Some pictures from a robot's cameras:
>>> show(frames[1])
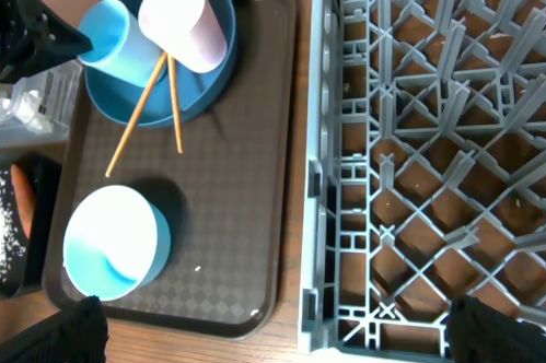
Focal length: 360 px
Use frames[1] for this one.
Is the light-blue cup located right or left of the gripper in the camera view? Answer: left
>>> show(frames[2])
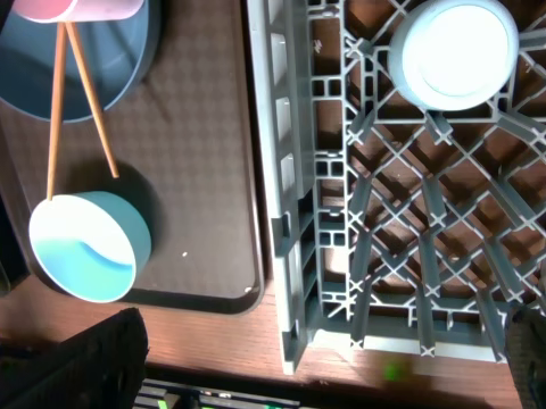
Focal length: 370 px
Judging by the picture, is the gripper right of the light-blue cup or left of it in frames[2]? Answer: right
